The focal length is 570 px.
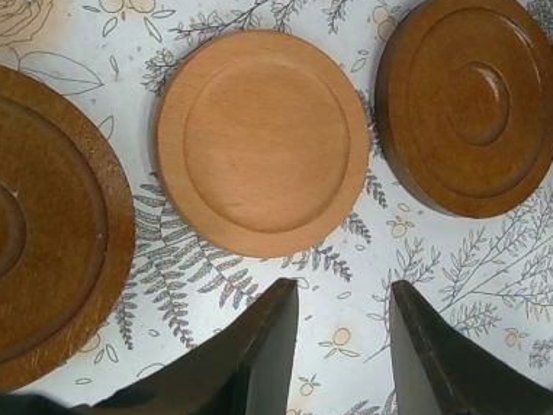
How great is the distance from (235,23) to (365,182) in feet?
0.281

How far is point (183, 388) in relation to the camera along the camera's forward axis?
80mm

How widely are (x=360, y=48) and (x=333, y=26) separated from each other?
16mm

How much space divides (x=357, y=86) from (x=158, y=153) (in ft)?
0.299

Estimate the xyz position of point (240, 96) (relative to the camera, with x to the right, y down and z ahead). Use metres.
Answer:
(-0.013, -0.043, 0.222)

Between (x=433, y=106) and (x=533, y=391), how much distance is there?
0.195 m

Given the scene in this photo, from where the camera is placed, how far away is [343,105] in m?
0.236

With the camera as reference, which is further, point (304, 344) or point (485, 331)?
point (485, 331)

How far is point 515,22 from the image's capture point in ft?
0.863

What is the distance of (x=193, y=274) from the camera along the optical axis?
0.226 m

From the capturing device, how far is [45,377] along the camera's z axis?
21.1 cm

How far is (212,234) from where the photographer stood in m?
0.221

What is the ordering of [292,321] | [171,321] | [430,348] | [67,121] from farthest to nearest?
1. [171,321]
2. [67,121]
3. [292,321]
4. [430,348]

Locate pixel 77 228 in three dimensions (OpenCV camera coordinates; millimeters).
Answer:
(-66, 7, 201)

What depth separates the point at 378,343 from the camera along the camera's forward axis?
26.1 cm

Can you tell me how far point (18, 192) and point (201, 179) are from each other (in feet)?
0.198

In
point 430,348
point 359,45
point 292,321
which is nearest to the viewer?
point 430,348

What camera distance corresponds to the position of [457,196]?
0.842 ft

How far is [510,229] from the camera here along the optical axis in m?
0.286

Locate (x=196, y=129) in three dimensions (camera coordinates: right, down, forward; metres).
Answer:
(-0.029, -0.029, 0.217)

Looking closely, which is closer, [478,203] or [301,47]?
[301,47]

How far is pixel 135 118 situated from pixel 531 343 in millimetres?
238

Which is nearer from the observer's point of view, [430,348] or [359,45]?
[430,348]
